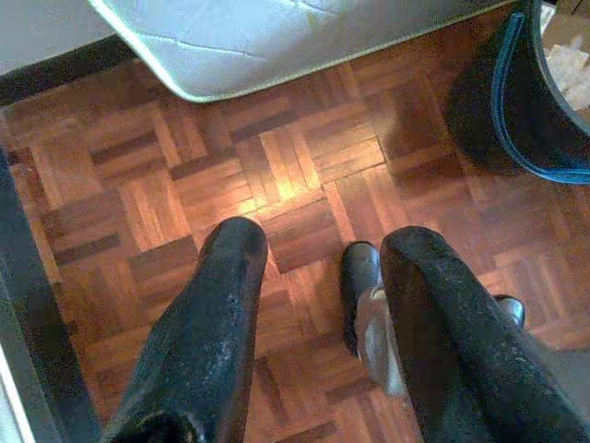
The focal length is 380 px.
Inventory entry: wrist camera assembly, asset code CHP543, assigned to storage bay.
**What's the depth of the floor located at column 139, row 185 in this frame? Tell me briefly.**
About 66.9 cm.

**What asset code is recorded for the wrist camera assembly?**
CHP543

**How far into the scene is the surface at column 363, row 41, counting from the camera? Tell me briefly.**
57.0 cm, roughly.

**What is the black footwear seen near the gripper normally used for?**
It is worn to cover and protect the feet.

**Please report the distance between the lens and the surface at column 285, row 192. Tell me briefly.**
About 65.7 cm from the camera.

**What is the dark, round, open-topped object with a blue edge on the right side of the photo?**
A waste bin

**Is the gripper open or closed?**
Open

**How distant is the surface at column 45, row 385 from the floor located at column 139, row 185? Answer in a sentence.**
The distance is about 35.9 cm.

